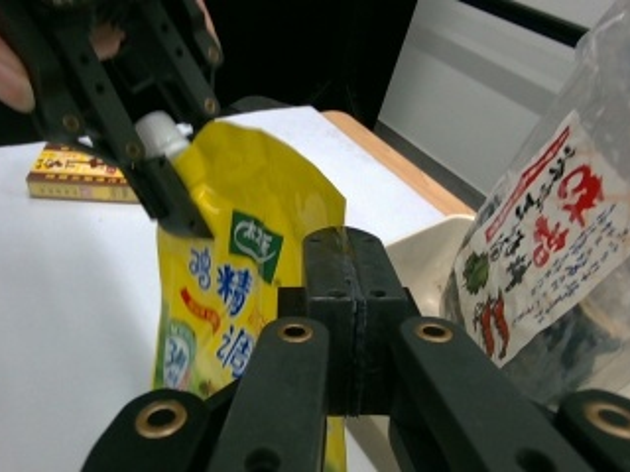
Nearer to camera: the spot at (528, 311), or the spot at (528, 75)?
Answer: spot at (528, 311)
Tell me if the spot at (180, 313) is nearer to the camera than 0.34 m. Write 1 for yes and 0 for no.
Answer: 1
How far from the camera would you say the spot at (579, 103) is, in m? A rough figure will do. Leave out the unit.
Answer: 0.22
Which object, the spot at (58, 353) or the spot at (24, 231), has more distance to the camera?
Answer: spot at (24, 231)
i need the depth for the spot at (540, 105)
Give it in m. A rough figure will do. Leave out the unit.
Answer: 1.31
